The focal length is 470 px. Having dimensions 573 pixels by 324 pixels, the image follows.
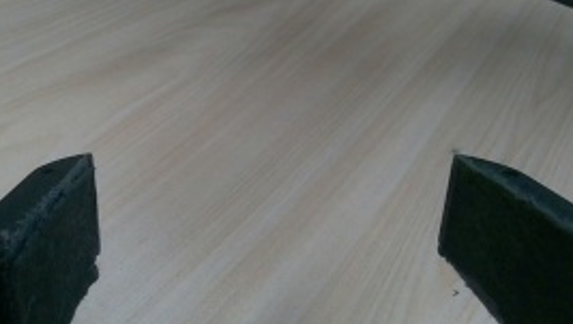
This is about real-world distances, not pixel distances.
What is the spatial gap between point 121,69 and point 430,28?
214mm

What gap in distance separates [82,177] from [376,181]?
167mm

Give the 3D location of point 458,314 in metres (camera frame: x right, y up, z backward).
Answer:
(0.065, -0.058, -0.189)

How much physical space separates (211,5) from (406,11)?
0.464ft

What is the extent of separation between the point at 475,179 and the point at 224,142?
14.3 cm

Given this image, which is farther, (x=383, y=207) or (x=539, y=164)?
(x=539, y=164)

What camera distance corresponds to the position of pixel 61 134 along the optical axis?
7.94 inches

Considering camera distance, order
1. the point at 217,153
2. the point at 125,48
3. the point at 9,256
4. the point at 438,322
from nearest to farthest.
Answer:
the point at 9,256, the point at 438,322, the point at 217,153, the point at 125,48

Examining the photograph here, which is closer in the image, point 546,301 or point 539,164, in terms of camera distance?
point 546,301

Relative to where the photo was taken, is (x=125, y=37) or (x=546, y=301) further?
(x=125, y=37)

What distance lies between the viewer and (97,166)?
0.640 ft

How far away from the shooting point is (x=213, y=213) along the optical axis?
193mm

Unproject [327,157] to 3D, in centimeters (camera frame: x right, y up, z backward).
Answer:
(1.9, 0.2, -22.9)

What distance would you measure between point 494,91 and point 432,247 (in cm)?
13.6

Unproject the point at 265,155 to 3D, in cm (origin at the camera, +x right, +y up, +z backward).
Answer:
(-1.1, 0.3, -22.1)

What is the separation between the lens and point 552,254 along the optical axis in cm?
7.9

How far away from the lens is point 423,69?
298mm

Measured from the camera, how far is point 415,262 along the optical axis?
0.200 metres

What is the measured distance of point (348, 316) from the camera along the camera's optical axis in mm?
177

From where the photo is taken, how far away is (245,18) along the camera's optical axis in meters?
0.296

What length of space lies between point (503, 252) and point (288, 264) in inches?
4.21

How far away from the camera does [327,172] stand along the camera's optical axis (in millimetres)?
222

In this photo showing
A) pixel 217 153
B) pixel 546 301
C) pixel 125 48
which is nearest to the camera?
pixel 546 301
